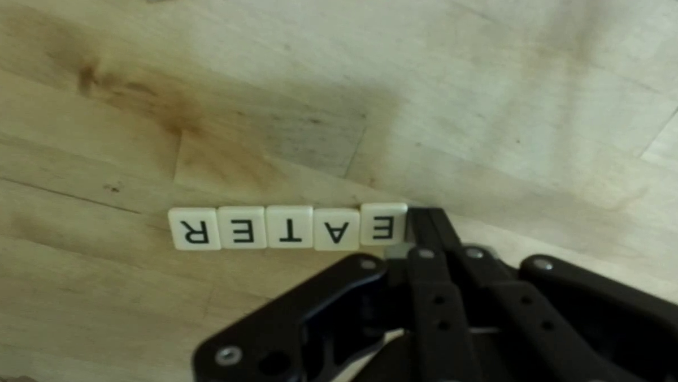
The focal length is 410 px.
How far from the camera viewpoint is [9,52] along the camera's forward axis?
0.443ft

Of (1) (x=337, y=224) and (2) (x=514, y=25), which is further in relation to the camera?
(1) (x=337, y=224)

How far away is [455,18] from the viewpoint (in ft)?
0.431

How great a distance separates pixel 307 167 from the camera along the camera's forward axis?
15.8 centimetres

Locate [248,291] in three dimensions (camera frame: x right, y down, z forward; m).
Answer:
(-0.041, 0.046, 0.189)

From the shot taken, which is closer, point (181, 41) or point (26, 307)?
point (181, 41)

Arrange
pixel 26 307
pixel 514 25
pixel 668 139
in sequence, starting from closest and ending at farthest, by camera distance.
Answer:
1. pixel 514 25
2. pixel 668 139
3. pixel 26 307

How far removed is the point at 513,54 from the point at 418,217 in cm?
6.5

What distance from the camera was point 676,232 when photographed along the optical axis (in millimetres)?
176

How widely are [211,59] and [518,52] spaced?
10.2 centimetres

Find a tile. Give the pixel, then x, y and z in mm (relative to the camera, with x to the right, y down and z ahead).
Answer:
(336, 228), at (-1, 15, 167)

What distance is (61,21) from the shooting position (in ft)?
0.429

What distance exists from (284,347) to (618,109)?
14.2 centimetres

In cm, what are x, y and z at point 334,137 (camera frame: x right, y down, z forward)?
(-0.2, -2.0, 15.2)

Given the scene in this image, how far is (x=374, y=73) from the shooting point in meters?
0.140

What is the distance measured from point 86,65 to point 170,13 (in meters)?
0.034

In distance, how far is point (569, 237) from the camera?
17.7cm

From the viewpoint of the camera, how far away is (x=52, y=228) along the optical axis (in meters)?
0.170
